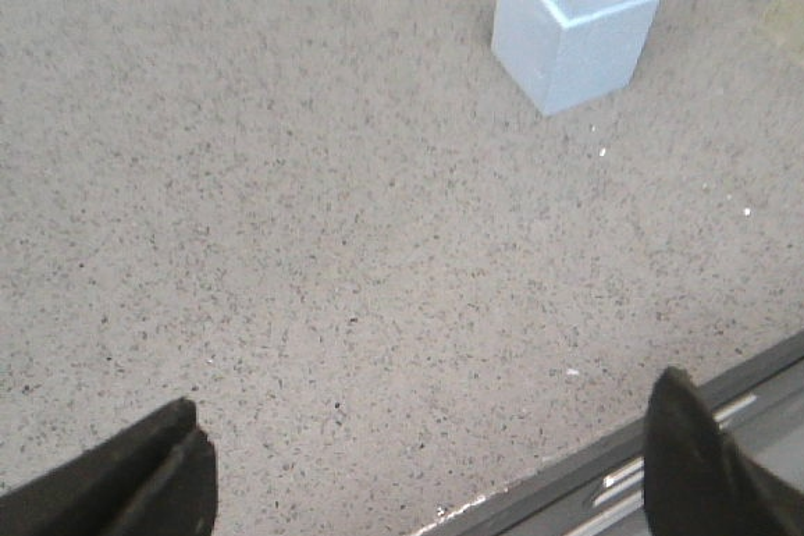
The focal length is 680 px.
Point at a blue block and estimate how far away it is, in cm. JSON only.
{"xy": [571, 52], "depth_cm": 35.1}
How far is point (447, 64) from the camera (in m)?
0.402
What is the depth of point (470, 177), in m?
0.360
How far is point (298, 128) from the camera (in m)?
0.371
